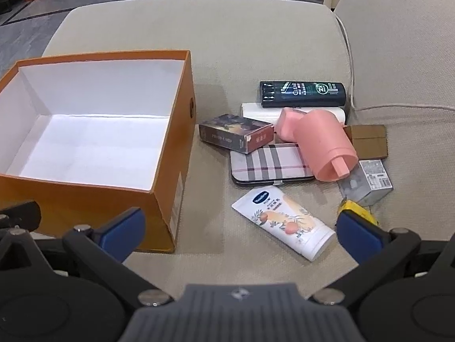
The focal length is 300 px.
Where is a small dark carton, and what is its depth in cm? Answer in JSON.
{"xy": [235, 133], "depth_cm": 36.5}
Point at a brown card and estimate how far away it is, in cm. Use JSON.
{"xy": [368, 138], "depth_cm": 37.6}
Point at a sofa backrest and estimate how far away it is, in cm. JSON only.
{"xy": [425, 23], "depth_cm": 33.6}
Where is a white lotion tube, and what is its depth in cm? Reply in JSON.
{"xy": [282, 223], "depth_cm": 30.6}
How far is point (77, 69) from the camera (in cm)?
37.1
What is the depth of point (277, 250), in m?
0.306
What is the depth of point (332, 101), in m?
0.471
